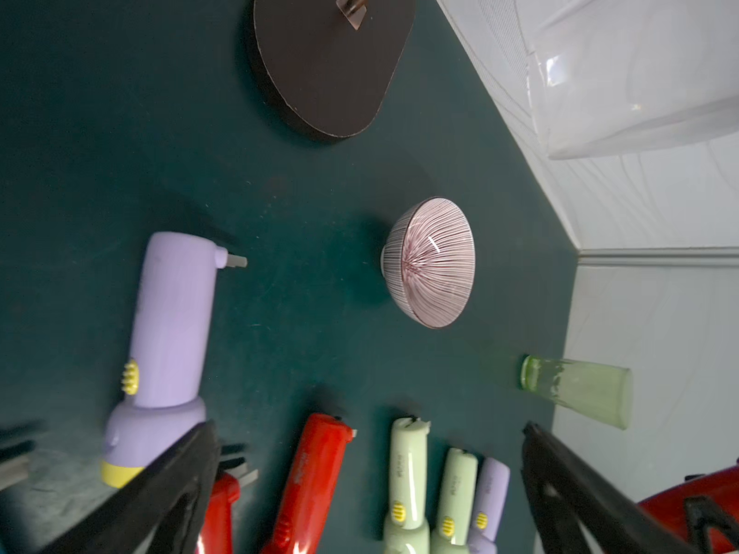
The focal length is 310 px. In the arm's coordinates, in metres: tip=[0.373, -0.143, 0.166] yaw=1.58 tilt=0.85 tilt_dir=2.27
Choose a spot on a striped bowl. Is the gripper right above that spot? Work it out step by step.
Striped bowl: pixel (429, 247)
Where the gripper would land: (221, 352)
Offset right in the image ~ 0.199 m
Offset up in the image ~ 0.076 m
Image right, in the arm's axes = (cos(yaw), sin(yaw)) = (cos(1.58), sin(1.58)) = (-0.009, 1.000)
Image up, in the arm's axes = (-sin(yaw), cos(yaw)) = (-1.000, -0.009)
Move = offset right * image right + offset up * image up = 0.199 * (-0.009, 1.000) + 0.076 * (-1.000, -0.009) = (-0.078, 0.198) m
New position = tip + move = (0.373, -0.143) + (-0.078, 0.198) = (0.295, 0.055) m
Length of the move = sqrt((-0.078)**2 + 0.198**2) = 0.213 m
Lined up (within 0.02 m)? 0.213 >= 0.02, so no
